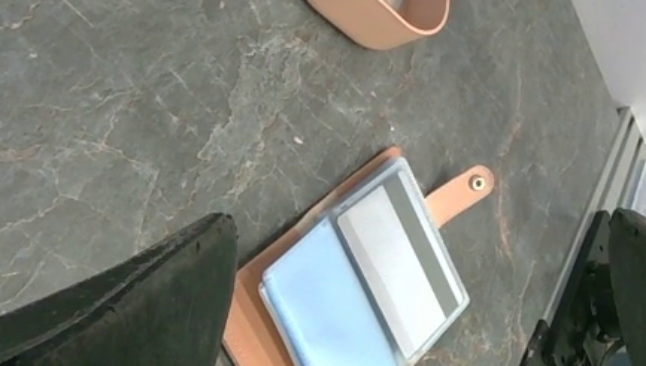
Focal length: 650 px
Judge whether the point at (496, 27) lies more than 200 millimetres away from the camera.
Yes
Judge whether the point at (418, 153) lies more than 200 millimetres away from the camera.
Yes
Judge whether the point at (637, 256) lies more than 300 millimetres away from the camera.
No
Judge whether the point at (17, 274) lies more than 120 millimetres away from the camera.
Yes
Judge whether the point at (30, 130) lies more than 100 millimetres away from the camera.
Yes
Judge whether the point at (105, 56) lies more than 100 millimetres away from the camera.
Yes
